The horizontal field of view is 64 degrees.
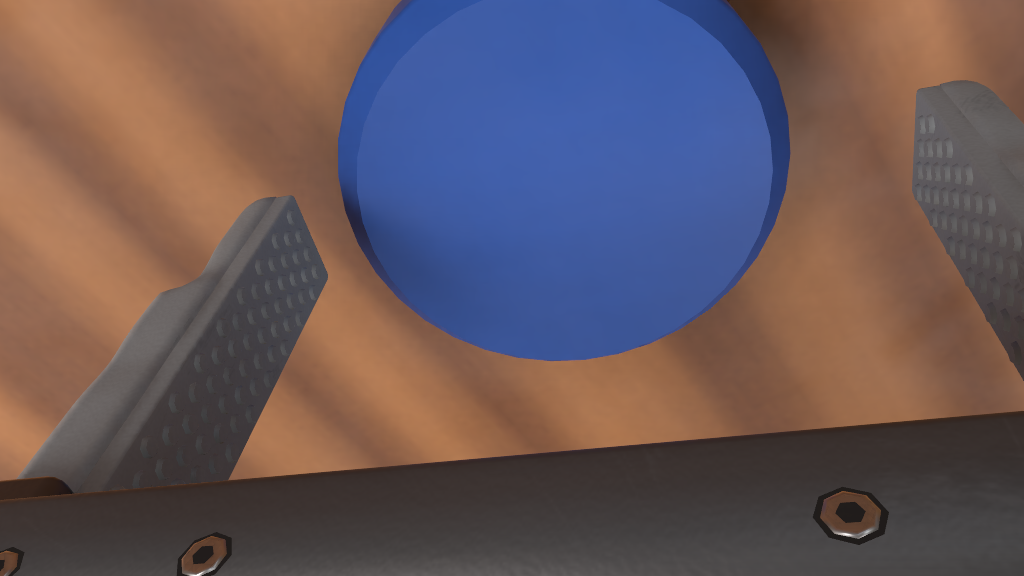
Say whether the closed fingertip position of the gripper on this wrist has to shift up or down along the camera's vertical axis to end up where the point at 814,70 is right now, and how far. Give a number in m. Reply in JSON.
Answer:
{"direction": "up", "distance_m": 0.027}

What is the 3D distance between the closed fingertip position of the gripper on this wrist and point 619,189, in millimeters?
10

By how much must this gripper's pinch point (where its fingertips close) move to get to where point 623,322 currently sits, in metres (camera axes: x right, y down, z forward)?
(0.010, 0.025, 0.024)

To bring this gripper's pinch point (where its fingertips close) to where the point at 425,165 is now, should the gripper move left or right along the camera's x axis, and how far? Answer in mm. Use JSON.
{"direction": "left", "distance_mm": 31}

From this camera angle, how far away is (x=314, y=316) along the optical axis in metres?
0.205

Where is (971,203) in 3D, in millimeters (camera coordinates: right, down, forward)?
(63, -12, 113)

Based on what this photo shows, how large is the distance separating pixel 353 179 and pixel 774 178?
0.266 ft

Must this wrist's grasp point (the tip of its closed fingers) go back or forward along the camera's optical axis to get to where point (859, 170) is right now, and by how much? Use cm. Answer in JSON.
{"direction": "forward", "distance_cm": 3.0}

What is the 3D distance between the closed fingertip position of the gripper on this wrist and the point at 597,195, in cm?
0.8

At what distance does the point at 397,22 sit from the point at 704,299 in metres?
0.082

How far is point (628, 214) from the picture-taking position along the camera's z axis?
161 mm

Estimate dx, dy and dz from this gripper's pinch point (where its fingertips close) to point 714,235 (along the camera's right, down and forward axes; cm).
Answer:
(2.6, 0.7, 1.2)

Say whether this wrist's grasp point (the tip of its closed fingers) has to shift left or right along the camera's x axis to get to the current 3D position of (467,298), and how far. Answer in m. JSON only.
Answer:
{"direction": "left", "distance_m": 0.024}

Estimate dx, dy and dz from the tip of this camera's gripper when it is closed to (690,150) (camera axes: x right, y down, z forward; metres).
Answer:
(0.019, -0.008, 0.002)

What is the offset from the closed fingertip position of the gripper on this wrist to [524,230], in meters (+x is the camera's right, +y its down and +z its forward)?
(-0.012, 0.006, 0.012)

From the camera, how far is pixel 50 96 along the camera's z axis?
175 mm

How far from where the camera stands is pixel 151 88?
0.570 feet

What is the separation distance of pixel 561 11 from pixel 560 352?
7.3 cm

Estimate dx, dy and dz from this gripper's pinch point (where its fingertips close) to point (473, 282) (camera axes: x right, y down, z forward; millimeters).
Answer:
(-22, 16, 19)

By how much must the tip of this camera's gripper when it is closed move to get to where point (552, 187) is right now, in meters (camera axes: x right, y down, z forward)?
(-0.006, -0.002, 0.007)
